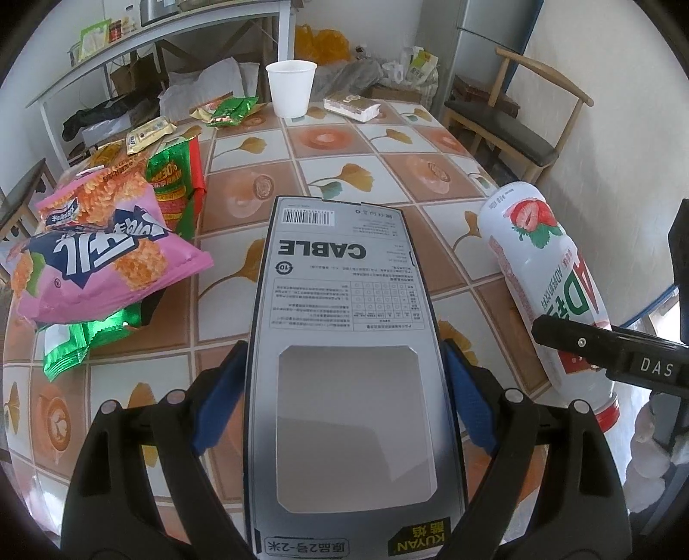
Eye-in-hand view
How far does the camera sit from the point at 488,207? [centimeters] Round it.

Approx. 17 centimetres.

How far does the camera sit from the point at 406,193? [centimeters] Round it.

Approx. 25 centimetres.

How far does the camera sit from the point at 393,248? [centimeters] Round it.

Approx. 14 centimetres.

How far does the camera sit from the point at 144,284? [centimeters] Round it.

Approx. 10 centimetres.

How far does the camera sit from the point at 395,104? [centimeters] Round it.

Approx. 42 centimetres.

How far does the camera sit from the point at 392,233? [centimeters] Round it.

Approx. 15 centimetres.

